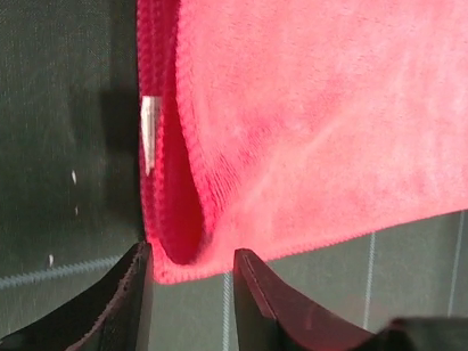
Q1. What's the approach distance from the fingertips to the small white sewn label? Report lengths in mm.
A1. ~44 millimetres

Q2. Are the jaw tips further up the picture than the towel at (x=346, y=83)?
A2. no

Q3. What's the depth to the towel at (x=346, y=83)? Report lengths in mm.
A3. ~203 millimetres

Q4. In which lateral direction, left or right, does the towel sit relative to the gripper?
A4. right

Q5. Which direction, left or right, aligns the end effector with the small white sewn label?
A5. left

